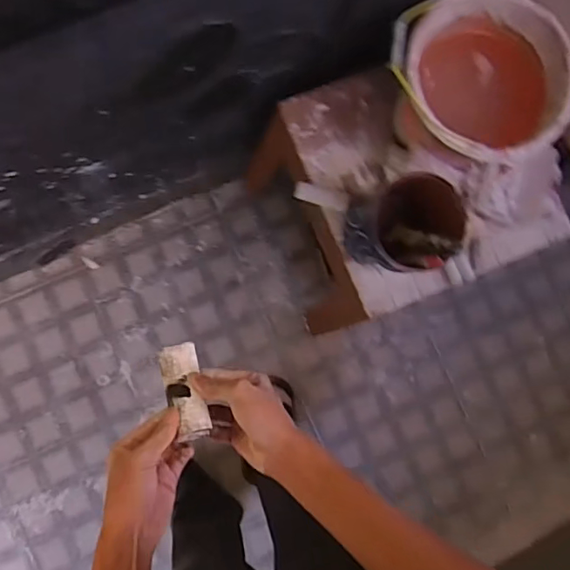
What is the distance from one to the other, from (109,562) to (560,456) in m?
1.494

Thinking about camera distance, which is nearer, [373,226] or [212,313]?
[373,226]

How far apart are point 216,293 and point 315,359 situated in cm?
32.6

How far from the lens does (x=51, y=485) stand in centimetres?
129.7

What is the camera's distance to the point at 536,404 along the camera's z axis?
1.572 meters

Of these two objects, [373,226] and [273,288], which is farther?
[273,288]

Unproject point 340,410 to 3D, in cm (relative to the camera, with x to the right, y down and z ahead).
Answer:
(15.2, 34.9, 146.0)

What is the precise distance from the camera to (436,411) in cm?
150.0

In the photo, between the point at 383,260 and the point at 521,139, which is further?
the point at 521,139

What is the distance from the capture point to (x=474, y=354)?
153.6 centimetres

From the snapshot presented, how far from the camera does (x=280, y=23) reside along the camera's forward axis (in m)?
0.814

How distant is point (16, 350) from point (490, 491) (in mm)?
1369

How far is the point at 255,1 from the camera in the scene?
0.725m

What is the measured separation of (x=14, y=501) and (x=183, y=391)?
1063 mm

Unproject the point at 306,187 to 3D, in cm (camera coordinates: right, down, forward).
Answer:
(3.8, -18.1, 100.1)

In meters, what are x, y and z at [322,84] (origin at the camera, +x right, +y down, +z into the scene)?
(0.068, -0.383, 1.033)

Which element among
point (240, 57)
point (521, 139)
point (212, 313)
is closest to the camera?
point (240, 57)

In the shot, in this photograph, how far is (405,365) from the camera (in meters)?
1.482

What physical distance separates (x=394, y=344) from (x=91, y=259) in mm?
858

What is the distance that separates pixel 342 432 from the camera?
146.1 cm

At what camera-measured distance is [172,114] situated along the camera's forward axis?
0.917m

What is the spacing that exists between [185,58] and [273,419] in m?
0.565

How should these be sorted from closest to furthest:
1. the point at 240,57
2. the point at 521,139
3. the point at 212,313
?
1. the point at 240,57
2. the point at 521,139
3. the point at 212,313
